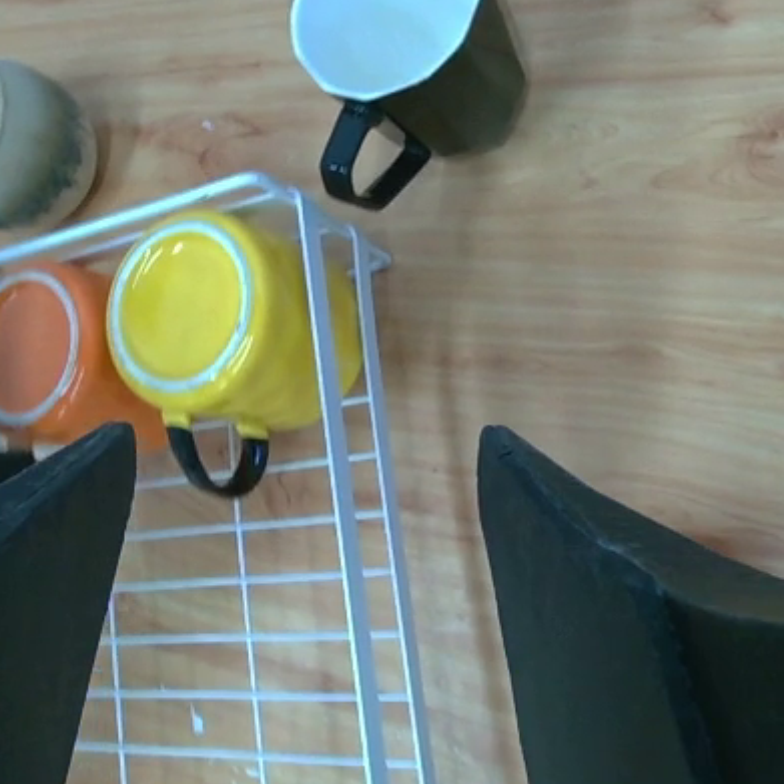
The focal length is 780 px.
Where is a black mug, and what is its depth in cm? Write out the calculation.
Location: (398, 17)
Edges: (310, 74), (509, 22)
Span in the image = √((509 - 310)² + (74 - 22)²) = 206 px
True span ≈ 8.4 cm
Distance from the camera = focal length · true span / span in the image = 780 · 8.4 / 206 = 31.8 cm
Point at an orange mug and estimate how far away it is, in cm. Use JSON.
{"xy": [43, 377], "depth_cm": 33.7}
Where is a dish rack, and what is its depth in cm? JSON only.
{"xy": [233, 610], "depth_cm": 42.9}
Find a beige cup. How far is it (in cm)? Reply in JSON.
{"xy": [3, 147], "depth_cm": 44.3}
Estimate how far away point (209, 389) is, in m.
0.30
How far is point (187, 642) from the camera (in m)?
0.44
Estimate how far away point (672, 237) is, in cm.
35.4
